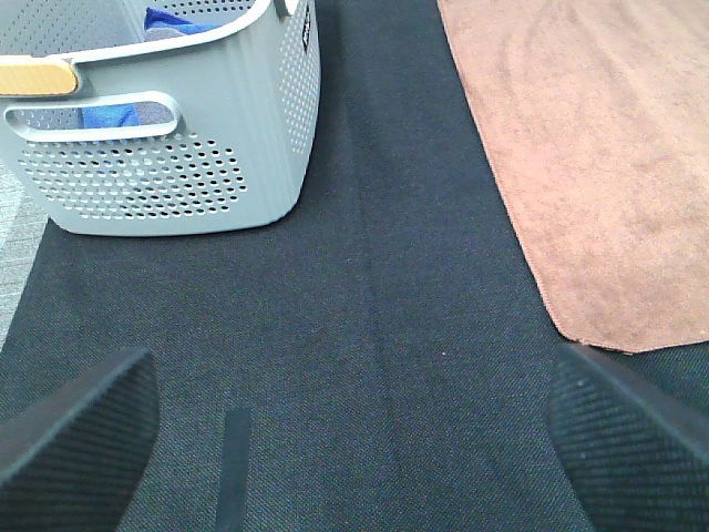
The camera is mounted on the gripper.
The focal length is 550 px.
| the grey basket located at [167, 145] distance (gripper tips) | 0.32 meters |
